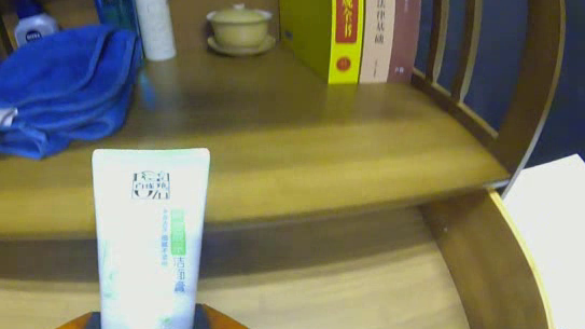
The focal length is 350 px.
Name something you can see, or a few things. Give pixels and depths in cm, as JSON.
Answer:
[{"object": "saucer", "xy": [238, 52], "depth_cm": 42.3}, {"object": "small white-and-blue bottle", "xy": [33, 23], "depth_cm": 33.2}, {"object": "folded blue towel", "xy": [51, 88], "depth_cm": 24.1}, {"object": "worktop", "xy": [289, 141], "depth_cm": 29.2}, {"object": "white tube", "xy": [149, 279], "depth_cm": 10.8}, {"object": "white pump bottle", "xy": [153, 5], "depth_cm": 37.7}]

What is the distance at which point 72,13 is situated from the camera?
1.246 feet

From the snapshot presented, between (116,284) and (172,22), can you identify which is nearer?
(116,284)

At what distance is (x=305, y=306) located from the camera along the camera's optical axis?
0.980ft

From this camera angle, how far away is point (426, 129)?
0.33 meters

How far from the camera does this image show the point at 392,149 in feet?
0.98

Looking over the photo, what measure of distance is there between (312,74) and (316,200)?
225 mm

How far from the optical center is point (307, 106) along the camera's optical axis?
0.34 metres

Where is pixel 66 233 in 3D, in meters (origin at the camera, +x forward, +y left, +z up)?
(0.191, 0.144, -0.053)

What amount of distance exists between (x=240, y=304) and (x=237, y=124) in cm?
18.5

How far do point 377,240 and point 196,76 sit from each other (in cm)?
29.3

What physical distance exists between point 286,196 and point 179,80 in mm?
231

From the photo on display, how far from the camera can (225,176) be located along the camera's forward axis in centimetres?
24.9

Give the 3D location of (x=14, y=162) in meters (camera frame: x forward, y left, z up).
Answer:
(0.236, 0.237, 0.004)

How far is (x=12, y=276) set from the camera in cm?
26.1

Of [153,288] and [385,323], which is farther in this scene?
[385,323]

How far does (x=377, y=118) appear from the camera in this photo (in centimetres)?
33.8

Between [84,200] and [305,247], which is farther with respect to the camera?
[305,247]
